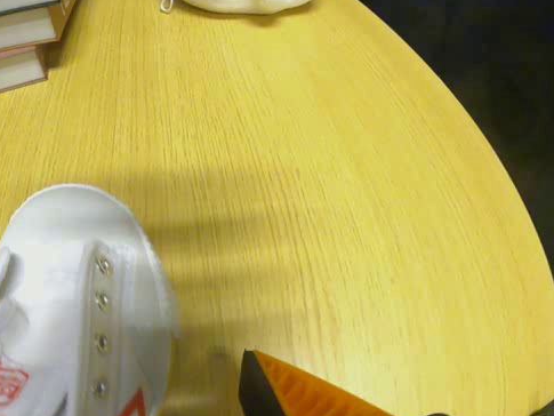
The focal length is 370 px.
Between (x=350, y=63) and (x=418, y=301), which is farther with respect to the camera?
(x=350, y=63)

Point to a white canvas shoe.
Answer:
(79,326)

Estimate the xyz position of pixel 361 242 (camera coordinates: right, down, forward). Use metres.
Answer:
(0.053, 0.024, 0.228)

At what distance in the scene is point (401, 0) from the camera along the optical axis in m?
0.711

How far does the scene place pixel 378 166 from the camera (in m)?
0.265

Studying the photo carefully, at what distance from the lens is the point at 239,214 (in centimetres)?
22.4

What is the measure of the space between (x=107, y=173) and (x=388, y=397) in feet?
0.768

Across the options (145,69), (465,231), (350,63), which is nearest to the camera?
(465,231)

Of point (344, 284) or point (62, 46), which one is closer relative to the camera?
point (344, 284)

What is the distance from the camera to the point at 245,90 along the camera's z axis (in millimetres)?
287

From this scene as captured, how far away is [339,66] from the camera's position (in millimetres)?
327

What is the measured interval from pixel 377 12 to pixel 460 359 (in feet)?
2.871

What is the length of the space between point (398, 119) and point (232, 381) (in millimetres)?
255

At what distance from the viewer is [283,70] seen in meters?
0.310

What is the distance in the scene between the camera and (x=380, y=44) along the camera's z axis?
0.370 meters

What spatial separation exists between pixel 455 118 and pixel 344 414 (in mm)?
312

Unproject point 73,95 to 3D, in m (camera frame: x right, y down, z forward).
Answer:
(-0.160, -0.109, 0.261)

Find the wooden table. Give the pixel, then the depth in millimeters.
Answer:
(336, 221), 234 millimeters

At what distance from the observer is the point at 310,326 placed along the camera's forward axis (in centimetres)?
19.4
